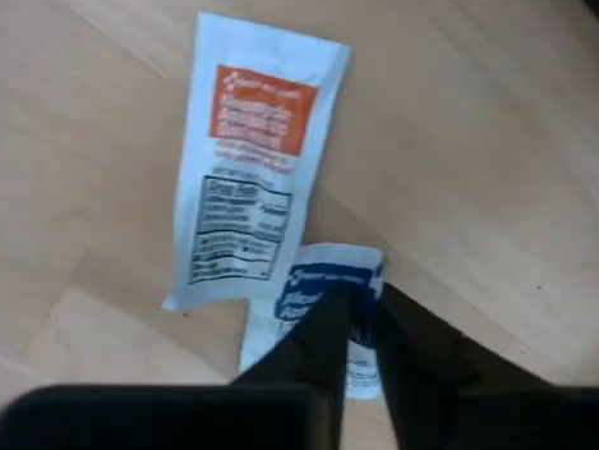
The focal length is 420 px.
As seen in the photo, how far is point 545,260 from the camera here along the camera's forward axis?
0.096 metres

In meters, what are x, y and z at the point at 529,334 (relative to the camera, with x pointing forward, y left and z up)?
(0.107, -0.062, -0.029)

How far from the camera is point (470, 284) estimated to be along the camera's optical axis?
10.0 cm

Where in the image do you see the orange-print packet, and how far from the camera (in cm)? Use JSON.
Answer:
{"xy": [252, 169], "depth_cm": 8.6}

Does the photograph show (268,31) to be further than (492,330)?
No

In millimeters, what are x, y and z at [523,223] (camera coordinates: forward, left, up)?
(91, -51, 0)

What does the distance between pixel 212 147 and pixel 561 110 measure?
0.230ft

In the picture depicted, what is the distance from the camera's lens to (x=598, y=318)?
0.105 m

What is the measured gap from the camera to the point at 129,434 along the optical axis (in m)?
0.036

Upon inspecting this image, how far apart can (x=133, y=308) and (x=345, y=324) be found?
56 millimetres

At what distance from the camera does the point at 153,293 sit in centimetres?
10.2

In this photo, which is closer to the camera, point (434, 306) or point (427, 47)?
point (427, 47)

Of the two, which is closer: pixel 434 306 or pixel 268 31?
pixel 268 31

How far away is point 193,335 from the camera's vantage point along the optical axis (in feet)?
0.354

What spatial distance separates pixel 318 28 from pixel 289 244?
4.5 cm

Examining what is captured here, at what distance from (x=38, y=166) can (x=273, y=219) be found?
0.161 ft

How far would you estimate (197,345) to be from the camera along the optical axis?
0.110 m

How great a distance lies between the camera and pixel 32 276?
0.326ft
